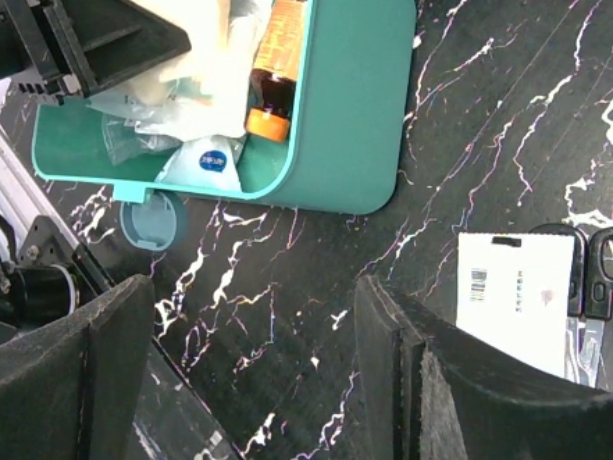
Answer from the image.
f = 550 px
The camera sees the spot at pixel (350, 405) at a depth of 353 mm.
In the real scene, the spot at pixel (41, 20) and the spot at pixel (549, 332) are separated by 307 mm, point to point.
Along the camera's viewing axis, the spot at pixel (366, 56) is 289 mm out.
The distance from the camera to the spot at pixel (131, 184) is 297 mm.
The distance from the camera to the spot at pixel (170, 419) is 442 mm.
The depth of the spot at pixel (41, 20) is 271 mm.
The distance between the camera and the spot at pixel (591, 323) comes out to 280 mm.
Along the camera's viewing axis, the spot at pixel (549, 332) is 286 mm out.
